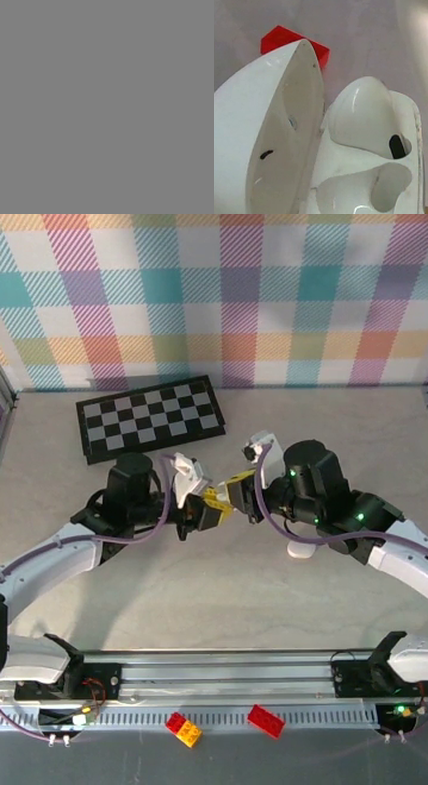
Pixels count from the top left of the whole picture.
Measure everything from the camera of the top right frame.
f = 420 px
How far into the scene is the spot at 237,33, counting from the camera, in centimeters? 46.7 cm
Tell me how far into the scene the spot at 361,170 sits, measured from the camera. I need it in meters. 0.073 m
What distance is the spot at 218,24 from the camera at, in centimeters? 47.5 cm
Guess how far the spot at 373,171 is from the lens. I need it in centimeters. 7.3 cm
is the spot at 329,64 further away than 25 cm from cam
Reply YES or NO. YES
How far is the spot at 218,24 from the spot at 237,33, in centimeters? 2.6 cm
